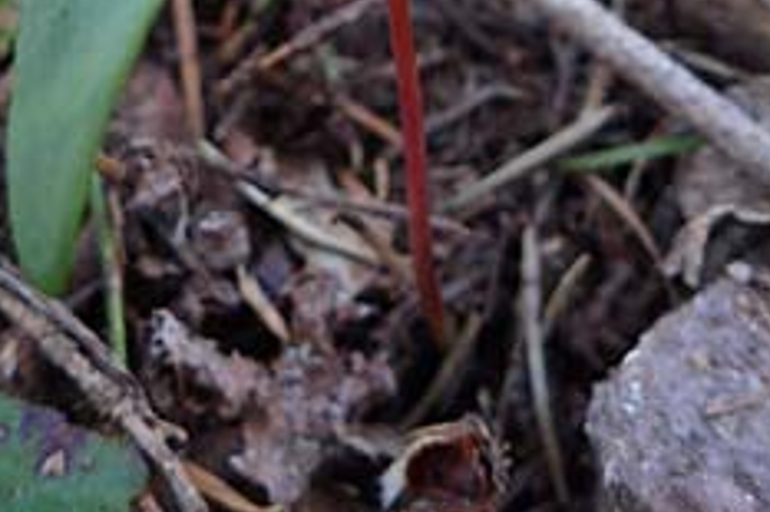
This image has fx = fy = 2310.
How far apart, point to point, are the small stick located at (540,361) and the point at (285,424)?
About 0.024 m, straight-line.
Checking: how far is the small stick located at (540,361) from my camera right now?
Approximately 0.206 m.
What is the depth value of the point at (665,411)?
Roughly 0.189 m.
